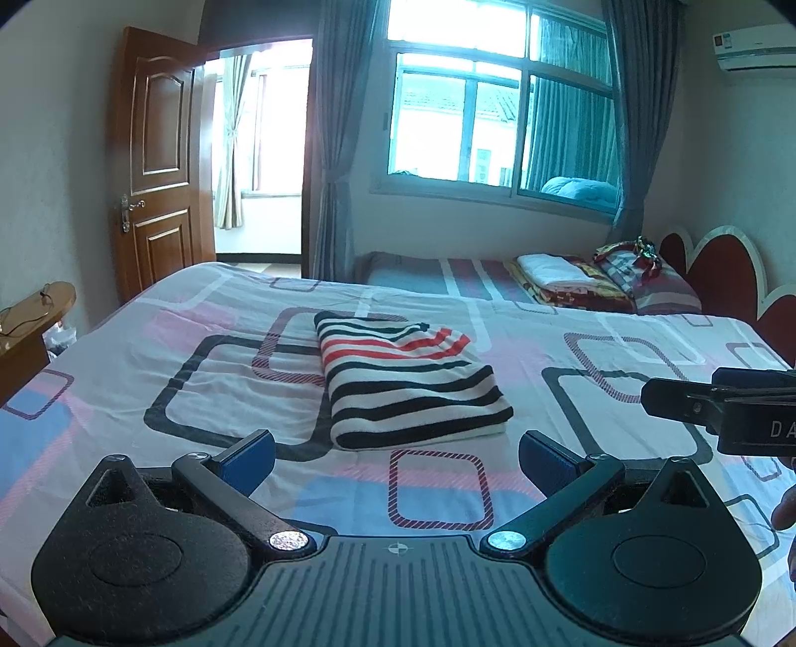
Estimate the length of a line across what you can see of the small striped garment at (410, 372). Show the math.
True size ~ 22.3 cm
Opposite edges: (326, 384), (486, 363)
Size in the image = sqrt((486 - 326)**2 + (384 - 363)**2) = 161 px
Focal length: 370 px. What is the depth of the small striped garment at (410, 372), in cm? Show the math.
Depth = focal length * true size / size in the image = 370 * 22.3 / 161 = 51.2 cm
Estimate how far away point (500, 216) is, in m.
2.182
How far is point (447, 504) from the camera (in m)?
0.373
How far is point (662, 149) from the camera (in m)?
1.811
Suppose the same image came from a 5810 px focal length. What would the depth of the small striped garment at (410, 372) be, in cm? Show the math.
Depth = focal length * true size / size in the image = 5810 * 22.3 / 161 = 804.7 cm
